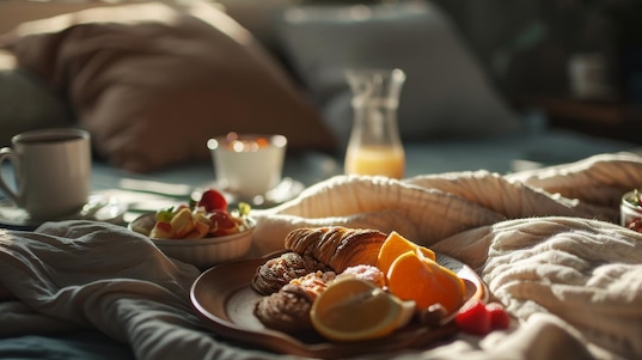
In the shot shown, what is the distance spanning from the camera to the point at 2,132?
1.71 m

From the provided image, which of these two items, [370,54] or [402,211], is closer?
[402,211]

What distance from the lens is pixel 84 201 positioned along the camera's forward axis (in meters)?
1.28

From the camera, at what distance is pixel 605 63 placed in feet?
9.88

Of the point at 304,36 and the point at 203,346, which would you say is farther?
the point at 304,36

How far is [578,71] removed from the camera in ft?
9.50

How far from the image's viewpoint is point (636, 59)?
2907 mm

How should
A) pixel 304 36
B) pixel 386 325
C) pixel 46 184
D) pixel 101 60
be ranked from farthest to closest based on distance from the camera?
pixel 304 36
pixel 101 60
pixel 46 184
pixel 386 325

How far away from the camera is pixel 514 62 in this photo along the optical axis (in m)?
3.07

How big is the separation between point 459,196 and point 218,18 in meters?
1.16

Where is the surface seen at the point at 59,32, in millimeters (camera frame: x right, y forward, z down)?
(-644, 1859, -362)

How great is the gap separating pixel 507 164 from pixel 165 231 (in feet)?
3.14

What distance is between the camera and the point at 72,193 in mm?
1261

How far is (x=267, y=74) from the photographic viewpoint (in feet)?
6.23

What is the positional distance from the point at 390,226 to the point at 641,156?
25.1 inches

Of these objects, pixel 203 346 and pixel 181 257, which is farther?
pixel 181 257

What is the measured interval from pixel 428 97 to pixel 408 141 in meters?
0.15

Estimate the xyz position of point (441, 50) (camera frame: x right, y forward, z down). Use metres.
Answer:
(0.35, 2.21, -0.38)

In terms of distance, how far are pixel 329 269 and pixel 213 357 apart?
0.78ft

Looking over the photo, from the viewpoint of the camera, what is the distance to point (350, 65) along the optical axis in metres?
2.10

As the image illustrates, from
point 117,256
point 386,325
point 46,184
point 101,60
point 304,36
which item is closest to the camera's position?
point 386,325

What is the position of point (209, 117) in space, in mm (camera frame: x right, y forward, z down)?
(-261, 1771, -146)

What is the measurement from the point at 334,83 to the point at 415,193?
1.04 m
